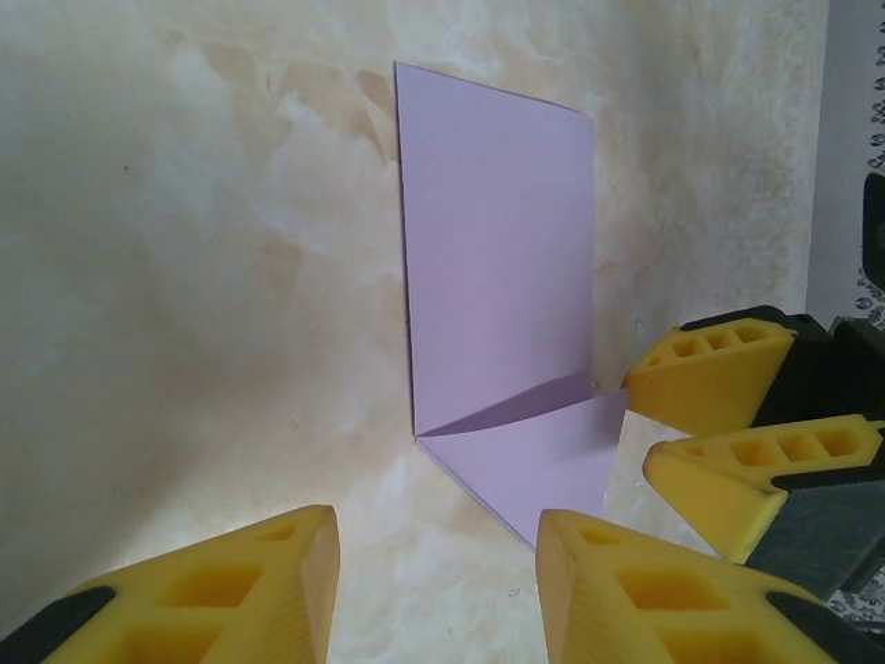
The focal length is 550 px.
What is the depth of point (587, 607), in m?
0.068
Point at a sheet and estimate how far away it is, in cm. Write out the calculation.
Position in the image: (498, 235)
Endpoints: (501, 90), (526, 543)
Apparent size = sqrt((526 - 501)^2 + (543 - 90)^2) = 454 px
True size ≈ 15.1 cm
Distance from the camera = focal length * true size / apparent size = 550 * 15.1 / 454 = 18.3 cm
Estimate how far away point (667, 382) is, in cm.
20.8
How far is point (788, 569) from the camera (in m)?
0.163
